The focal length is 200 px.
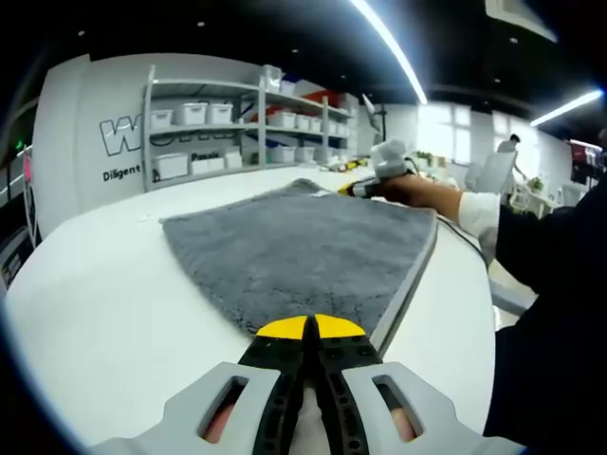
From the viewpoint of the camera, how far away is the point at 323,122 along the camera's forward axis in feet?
11.216

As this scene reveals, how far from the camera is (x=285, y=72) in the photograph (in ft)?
10.131

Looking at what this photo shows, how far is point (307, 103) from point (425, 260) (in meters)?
3.542

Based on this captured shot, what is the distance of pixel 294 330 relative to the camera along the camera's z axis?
0.300ft

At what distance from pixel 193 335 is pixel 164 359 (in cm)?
3.1

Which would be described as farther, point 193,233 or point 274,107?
point 274,107

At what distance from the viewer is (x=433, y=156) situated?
3032 mm

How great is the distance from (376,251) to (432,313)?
92 millimetres

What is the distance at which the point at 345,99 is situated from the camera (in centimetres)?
429.6

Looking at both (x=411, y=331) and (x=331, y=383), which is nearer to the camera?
(x=331, y=383)

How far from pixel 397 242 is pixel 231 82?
2565 millimetres

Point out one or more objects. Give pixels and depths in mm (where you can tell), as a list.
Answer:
- grey towel (294, 251): 207 mm
- white desk (104, 294)

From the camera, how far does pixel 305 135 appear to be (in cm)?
353.8

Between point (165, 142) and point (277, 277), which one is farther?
point (165, 142)

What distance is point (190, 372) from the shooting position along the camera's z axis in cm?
8.2

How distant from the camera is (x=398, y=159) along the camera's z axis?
13.75 inches

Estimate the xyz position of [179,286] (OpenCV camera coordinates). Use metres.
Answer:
(-0.124, 0.058, 0.161)

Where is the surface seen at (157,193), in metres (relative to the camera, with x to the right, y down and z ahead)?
(-0.642, -0.143, 0.684)
